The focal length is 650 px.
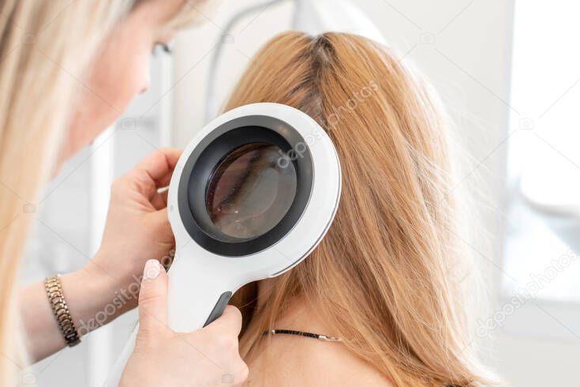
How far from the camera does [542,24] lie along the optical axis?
4.53ft

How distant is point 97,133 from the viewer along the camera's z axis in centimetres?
111

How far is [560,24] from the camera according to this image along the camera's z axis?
1.37m

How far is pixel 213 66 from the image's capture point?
1.60 m

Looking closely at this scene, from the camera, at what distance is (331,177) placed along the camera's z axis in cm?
58

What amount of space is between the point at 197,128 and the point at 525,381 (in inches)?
40.2

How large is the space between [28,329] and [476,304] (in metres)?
0.75

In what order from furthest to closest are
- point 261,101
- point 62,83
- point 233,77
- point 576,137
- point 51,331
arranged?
point 233,77, point 576,137, point 51,331, point 261,101, point 62,83

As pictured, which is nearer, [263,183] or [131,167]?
[263,183]

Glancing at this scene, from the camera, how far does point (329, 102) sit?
0.69m

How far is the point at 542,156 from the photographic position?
4.64ft

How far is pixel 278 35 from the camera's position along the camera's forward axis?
2.50 ft

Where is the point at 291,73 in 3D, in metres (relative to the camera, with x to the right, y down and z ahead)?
(0.00, -0.13, 0.72)

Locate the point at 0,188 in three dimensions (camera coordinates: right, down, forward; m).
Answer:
(-0.25, 0.00, 0.56)

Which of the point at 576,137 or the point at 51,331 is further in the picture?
the point at 576,137

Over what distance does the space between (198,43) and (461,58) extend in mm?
700

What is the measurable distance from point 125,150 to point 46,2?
1.18m

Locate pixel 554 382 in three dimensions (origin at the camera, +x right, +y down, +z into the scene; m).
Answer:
(0.59, 0.42, 1.47)

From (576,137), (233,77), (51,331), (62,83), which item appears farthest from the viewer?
(233,77)

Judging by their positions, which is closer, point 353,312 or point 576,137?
point 353,312

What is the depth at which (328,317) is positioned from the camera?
68 centimetres

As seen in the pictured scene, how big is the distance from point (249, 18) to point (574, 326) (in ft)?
3.44

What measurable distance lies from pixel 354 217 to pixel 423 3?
0.95 metres
